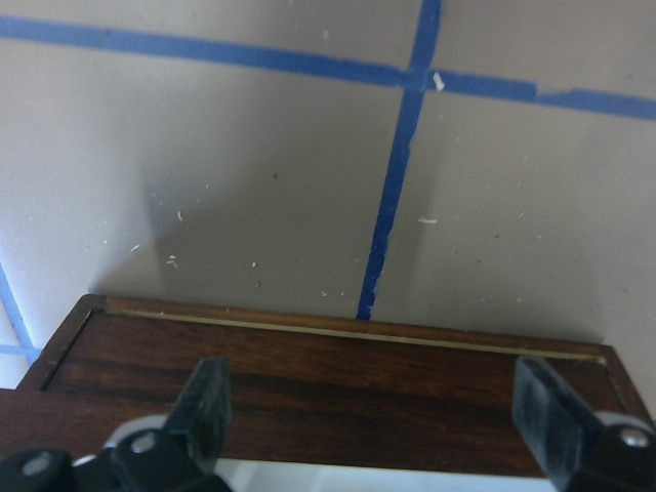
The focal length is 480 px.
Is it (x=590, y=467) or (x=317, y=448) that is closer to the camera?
(x=590, y=467)

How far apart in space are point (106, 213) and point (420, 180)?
0.18 metres

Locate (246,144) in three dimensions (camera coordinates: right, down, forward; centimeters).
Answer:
(-4.6, -5.1, 24.4)

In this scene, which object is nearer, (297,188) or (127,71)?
(127,71)

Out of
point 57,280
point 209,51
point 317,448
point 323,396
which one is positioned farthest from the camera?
point 57,280

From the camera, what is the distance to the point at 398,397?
27.1 cm

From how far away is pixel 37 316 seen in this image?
33.1 centimetres

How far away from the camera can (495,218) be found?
0.26m

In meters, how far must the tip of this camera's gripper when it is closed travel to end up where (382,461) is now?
0.11

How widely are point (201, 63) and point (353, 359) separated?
18.2 cm

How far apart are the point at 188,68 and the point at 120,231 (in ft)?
0.36

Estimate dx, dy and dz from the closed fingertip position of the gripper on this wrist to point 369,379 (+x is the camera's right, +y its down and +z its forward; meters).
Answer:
(0.008, 0.040, 0.119)

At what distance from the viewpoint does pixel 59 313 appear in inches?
12.90

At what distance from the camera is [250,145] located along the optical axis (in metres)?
0.24

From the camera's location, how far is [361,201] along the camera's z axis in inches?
10.26

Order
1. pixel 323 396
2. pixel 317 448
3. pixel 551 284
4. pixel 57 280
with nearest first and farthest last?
pixel 317 448 < pixel 323 396 < pixel 551 284 < pixel 57 280

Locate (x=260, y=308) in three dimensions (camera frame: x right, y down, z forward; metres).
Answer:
(-0.049, 0.041, 0.313)

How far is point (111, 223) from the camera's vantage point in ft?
0.92

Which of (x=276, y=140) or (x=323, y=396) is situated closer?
(x=276, y=140)

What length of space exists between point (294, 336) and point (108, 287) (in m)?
0.13

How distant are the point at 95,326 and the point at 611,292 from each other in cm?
31.4

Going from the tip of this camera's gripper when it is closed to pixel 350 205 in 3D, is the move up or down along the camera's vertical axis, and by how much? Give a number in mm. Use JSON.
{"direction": "up", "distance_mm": 60}

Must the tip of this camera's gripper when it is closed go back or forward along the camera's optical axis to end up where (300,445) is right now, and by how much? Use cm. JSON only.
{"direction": "forward", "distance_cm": 8.2}

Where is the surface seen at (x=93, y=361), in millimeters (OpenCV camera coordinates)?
(-137, 66, 270)

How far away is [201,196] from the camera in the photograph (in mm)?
264

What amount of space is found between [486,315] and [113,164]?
0.781 feet

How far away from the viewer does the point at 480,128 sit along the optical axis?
23.3 cm
